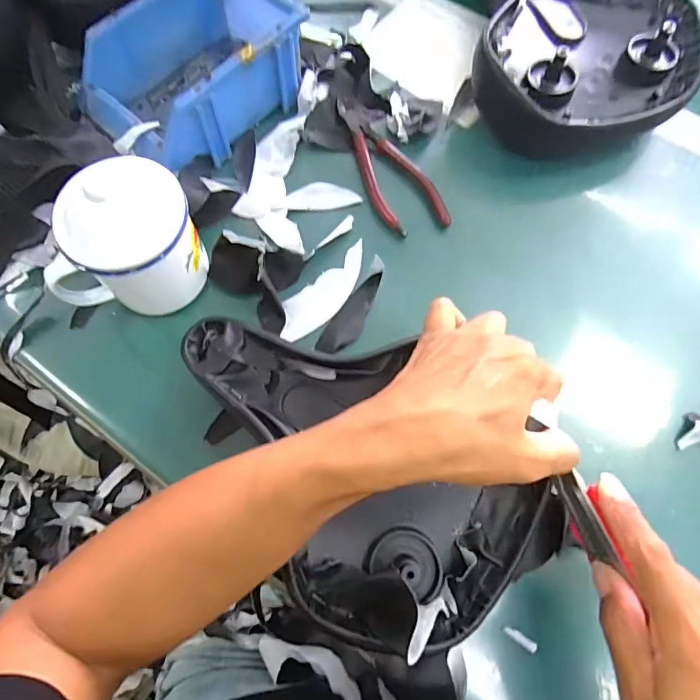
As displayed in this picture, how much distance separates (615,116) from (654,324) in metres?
0.175

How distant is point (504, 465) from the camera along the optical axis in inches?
8.31

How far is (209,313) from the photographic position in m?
0.369

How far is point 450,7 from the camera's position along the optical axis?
49.0 centimetres

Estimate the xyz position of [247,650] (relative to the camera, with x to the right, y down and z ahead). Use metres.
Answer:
(-0.090, 0.262, 0.402)

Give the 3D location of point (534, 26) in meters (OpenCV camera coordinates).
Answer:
(0.162, -0.286, 0.412)

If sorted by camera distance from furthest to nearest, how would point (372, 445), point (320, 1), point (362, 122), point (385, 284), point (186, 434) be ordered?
1. point (320, 1)
2. point (362, 122)
3. point (385, 284)
4. point (186, 434)
5. point (372, 445)

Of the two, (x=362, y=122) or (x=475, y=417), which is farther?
(x=362, y=122)

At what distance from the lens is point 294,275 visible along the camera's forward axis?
37.0cm

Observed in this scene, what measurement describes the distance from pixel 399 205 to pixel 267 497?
283 mm

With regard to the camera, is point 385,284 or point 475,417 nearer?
point 475,417

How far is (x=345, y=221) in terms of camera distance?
1.299 feet

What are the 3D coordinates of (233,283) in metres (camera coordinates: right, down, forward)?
(-0.095, -0.054, 0.367)

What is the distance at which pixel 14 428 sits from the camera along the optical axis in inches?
26.32

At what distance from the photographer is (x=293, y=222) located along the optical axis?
393mm

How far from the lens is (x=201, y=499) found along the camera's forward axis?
0.723 feet

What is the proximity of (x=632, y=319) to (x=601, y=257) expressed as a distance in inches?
2.25

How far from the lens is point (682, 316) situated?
0.385 m

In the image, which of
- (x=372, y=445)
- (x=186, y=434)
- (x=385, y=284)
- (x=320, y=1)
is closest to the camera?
(x=372, y=445)

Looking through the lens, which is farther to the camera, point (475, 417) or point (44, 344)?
point (44, 344)

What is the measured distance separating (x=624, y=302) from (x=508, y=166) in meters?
0.153

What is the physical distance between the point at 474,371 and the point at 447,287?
0.606 feet

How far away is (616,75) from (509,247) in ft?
0.585
